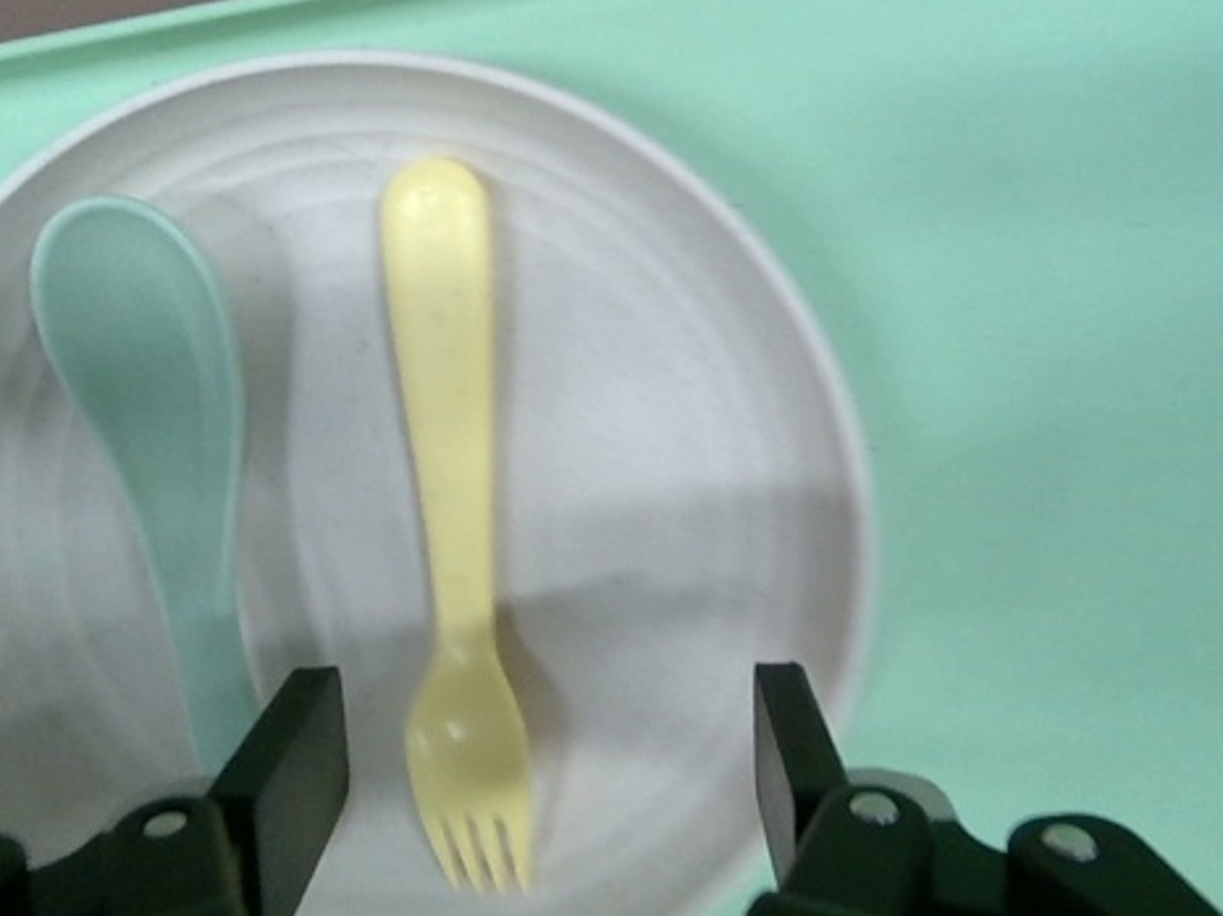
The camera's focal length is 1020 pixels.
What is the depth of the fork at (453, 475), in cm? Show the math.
True size: about 15.7 cm
Edges: (437, 158), (474, 887)
Size in pixels = sqrt((474 - 437)^2 + (887 - 158)^2) = 730 px
Distance from the camera = focal length * true size / size in pixels = 1020 * 15.7 / 730 = 21.9 cm
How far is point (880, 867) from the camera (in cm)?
10.1
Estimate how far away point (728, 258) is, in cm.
20.9
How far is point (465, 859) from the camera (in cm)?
21.8
